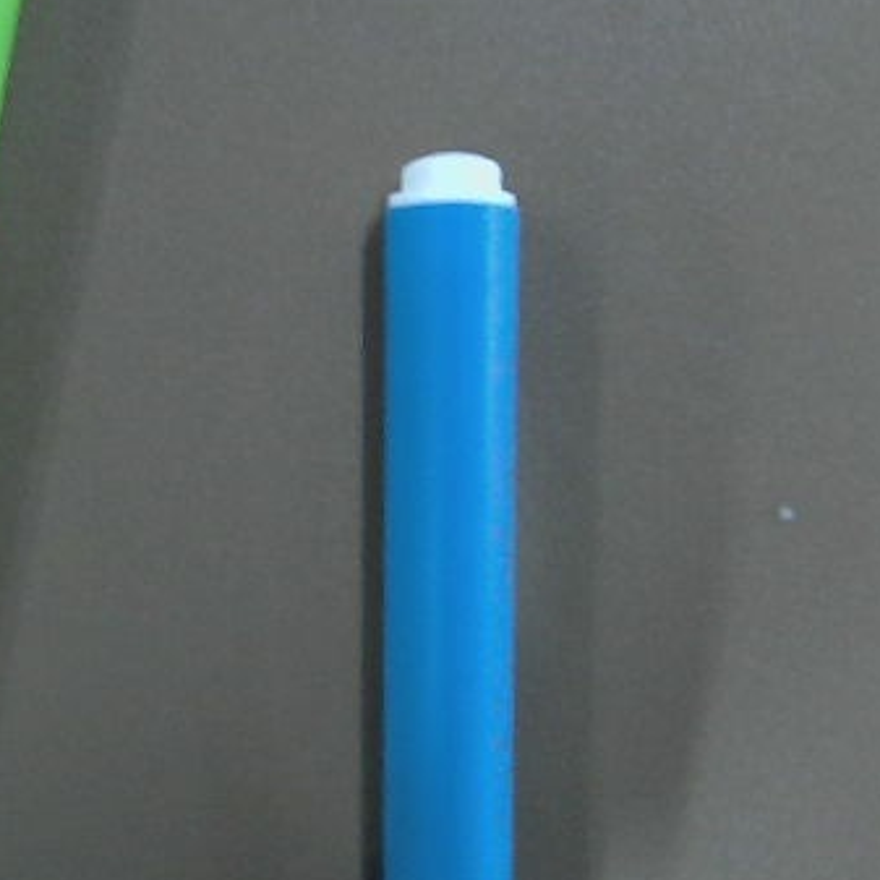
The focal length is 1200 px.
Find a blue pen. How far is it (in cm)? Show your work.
Position in the image: (453, 218)
Endpoints: (387, 567), (513, 567)
Size in pixels = 513 - 387 = 126 px
Real size ≈ 1.5 cm
Depth = focal length * real size / size in pixels = 1200 * 1.5 / 126 = 14.3 cm
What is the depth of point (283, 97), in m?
0.15
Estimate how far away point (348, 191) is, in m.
0.15
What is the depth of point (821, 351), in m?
0.15
